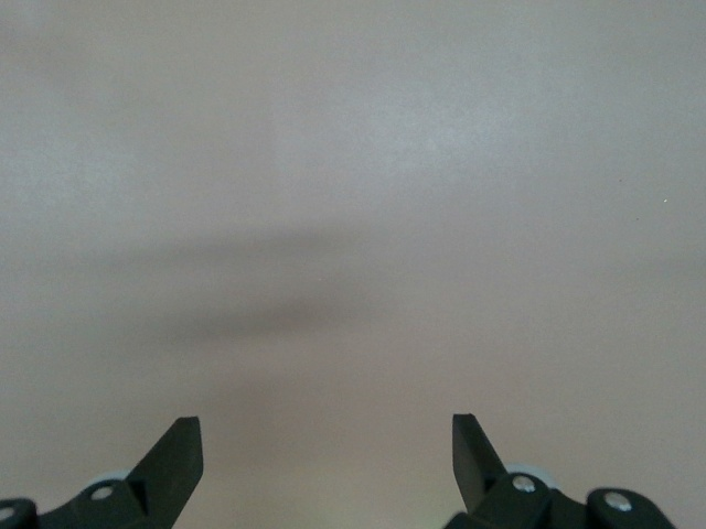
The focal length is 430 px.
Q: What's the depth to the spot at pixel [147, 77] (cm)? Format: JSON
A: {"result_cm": 53.5}
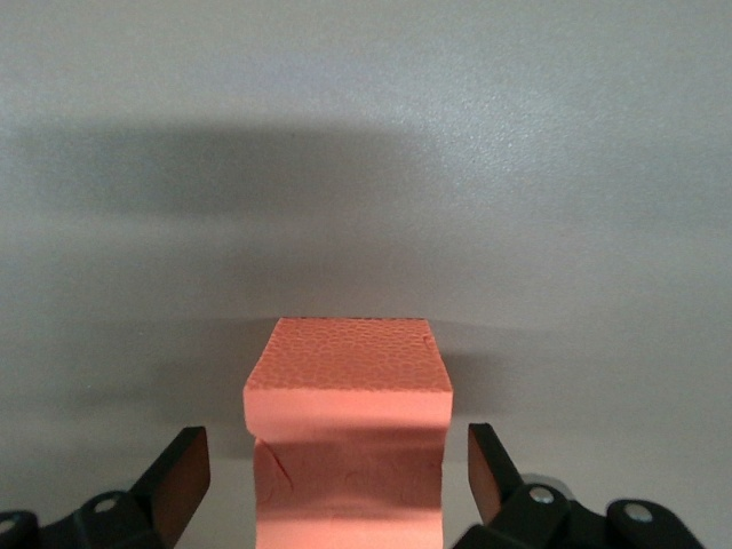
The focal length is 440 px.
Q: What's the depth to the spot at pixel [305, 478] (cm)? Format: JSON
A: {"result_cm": 12.8}
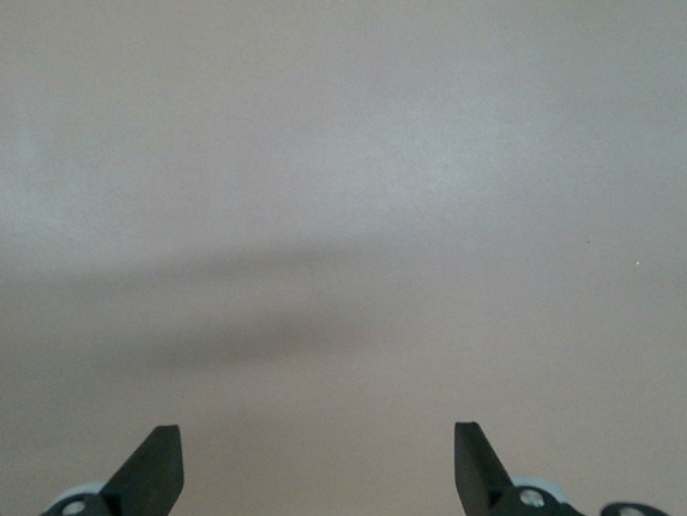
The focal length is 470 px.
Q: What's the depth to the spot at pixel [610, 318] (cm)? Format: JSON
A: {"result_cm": 56.0}
